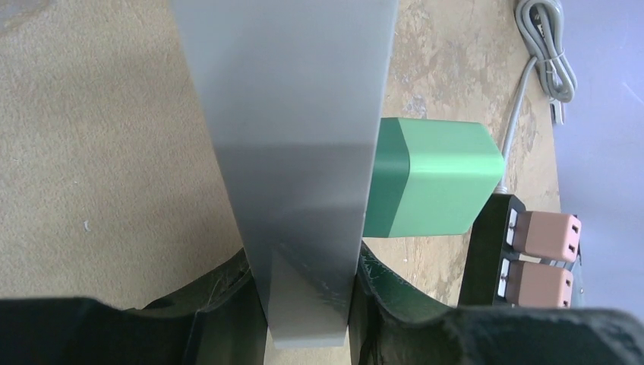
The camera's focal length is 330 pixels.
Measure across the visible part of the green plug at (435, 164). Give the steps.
Physical size ~ 4.1 cm
Edge pixels: (431, 235), (439, 121)
Apparent size = sqrt((439 - 431)**2 + (235 - 121)**2) = 114 px
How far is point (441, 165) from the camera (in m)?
0.099
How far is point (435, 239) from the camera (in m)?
0.283
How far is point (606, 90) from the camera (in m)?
0.465
